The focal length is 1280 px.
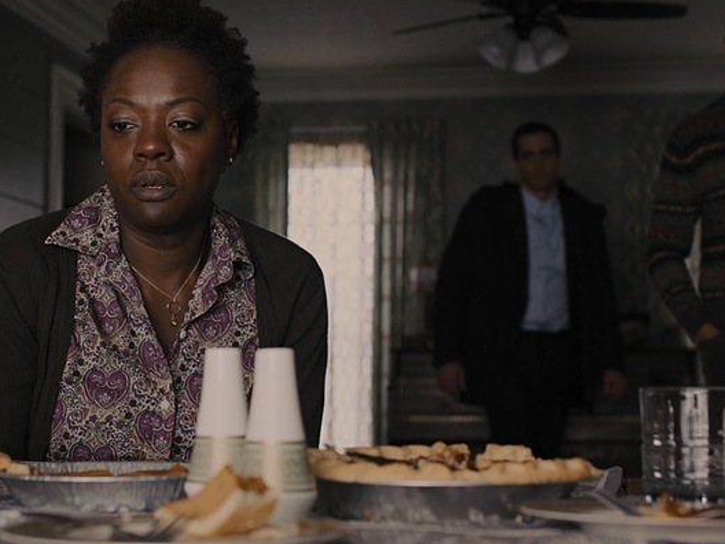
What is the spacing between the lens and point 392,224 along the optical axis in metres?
9.25

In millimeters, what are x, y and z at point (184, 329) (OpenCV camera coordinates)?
(-264, 85, 1899)

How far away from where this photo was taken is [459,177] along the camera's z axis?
9.23 m

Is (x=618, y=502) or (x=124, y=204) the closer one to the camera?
(x=618, y=502)

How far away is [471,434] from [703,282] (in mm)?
3237

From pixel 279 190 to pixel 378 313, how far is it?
1171 millimetres

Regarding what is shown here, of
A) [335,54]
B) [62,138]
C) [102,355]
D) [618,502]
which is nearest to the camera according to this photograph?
[618,502]

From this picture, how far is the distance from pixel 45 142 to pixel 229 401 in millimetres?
6412

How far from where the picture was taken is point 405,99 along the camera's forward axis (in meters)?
9.26

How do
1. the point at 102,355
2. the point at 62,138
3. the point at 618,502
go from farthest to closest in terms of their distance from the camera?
the point at 62,138 → the point at 102,355 → the point at 618,502

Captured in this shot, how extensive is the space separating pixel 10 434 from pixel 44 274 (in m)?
0.24

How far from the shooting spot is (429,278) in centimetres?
911

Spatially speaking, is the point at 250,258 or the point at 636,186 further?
the point at 636,186

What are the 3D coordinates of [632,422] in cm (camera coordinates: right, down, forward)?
(123, 68, 593)

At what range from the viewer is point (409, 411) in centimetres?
666

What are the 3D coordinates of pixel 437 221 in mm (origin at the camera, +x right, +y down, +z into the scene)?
(529, -356, 9154)

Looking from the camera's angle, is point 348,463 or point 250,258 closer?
point 348,463

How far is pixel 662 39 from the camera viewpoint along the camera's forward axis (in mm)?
8227

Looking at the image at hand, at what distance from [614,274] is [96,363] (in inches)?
295

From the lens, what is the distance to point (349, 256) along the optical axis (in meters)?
9.39

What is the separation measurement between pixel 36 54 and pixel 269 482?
6456 mm

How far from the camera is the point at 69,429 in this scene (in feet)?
5.87

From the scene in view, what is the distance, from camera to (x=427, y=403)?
21.8ft
